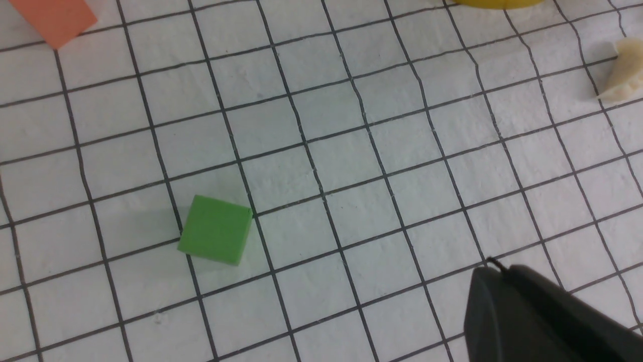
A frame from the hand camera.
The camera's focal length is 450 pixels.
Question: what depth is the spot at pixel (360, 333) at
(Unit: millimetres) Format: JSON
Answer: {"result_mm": 299}

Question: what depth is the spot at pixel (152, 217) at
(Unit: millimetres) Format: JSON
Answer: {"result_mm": 296}

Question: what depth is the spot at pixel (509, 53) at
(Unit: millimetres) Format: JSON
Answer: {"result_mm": 374}

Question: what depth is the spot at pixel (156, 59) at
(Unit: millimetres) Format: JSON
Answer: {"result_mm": 322}

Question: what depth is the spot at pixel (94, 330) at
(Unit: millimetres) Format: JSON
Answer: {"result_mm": 275}

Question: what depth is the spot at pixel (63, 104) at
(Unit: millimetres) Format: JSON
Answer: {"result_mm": 304}

